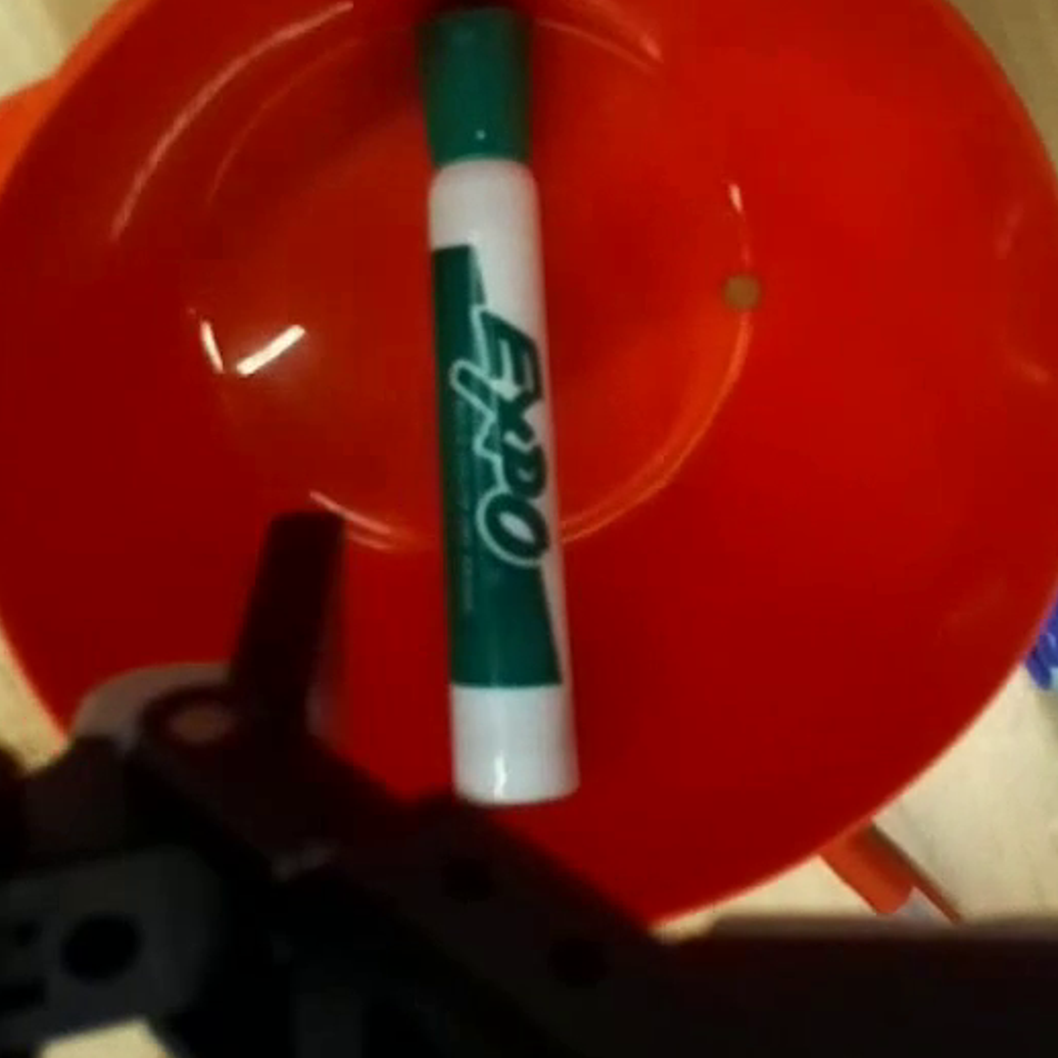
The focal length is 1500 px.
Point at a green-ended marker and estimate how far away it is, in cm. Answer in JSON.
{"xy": [489, 297], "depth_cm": 22.0}
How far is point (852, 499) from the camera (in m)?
0.227
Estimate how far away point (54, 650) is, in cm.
19.4
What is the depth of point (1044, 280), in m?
0.187
